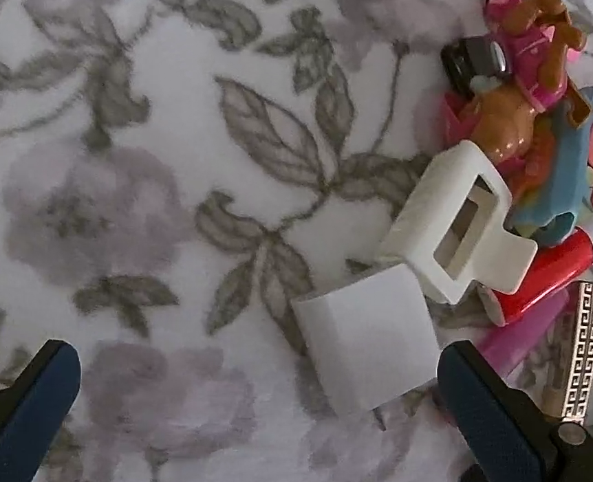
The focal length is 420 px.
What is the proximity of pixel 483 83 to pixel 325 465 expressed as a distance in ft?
0.524

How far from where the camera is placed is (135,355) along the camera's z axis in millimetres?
140

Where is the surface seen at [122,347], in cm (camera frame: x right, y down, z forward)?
(-6.2, 3.9, 14.0)

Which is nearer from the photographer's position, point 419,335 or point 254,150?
point 419,335

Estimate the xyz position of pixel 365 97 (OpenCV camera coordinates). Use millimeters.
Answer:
(30, -59, 167)

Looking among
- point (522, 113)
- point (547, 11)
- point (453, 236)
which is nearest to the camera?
point (547, 11)

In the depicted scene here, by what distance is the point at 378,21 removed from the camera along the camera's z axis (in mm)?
174

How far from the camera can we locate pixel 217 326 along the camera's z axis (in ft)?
0.482

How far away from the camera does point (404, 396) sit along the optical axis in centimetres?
15.6

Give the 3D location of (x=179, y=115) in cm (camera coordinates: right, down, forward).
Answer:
(-4.5, -4.8, 15.3)

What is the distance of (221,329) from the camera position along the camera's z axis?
0.483ft

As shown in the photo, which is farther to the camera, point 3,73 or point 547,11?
point 3,73

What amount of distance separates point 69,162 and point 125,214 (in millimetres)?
32

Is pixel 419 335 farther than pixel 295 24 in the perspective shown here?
No

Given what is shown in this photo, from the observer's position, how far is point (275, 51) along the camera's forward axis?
0.163 metres

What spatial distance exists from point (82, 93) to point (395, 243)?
0.134m

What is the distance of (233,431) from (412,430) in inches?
2.81

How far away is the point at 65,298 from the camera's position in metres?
0.138

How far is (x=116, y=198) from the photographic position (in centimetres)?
14.5

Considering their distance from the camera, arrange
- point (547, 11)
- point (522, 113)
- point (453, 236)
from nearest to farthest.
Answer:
point (547, 11) → point (522, 113) → point (453, 236)

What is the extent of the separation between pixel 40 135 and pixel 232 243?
8.9 centimetres

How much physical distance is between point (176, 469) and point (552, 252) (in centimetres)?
16.8

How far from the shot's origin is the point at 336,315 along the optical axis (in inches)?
5.07
